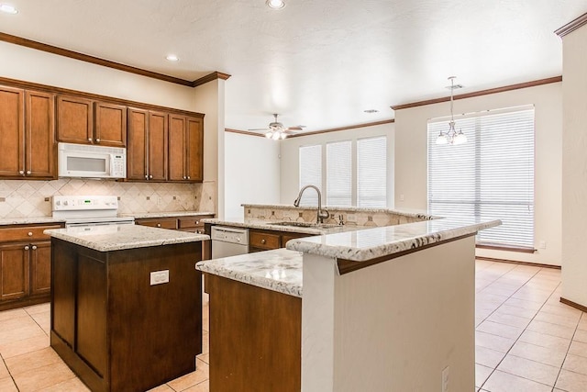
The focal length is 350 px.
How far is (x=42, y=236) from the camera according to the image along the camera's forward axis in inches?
146

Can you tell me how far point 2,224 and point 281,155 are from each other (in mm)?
7590

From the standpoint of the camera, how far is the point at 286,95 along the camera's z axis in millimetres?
6102

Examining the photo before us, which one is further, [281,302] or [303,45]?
[303,45]

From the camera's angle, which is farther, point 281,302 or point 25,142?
point 25,142

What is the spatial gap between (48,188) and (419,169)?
5869 millimetres

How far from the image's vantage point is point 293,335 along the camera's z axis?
1148 millimetres

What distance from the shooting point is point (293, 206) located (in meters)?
4.12

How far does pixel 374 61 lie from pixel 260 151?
228 inches

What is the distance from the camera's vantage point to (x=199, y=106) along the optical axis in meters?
5.29

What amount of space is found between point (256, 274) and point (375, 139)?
300 inches

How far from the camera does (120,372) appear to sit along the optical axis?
2.02 m

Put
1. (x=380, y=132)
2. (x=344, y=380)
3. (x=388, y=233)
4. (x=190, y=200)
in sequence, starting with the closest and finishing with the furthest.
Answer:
1. (x=344, y=380)
2. (x=388, y=233)
3. (x=190, y=200)
4. (x=380, y=132)

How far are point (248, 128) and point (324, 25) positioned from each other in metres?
5.68

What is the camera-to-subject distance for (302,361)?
41.4 inches

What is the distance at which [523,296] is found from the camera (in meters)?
3.98

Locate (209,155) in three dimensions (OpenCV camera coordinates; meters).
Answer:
(-1.25, -0.60, 5.17)

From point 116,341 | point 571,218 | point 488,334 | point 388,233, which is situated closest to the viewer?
point 388,233

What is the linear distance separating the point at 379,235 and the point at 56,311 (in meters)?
2.68

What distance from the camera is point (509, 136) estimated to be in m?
5.61

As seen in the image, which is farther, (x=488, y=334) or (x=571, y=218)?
(x=571, y=218)

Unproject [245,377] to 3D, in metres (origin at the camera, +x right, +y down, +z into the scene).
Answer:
(-0.18, 0.69, 1.31)

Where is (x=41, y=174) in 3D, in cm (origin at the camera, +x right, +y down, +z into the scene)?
(-281, -24, 386)
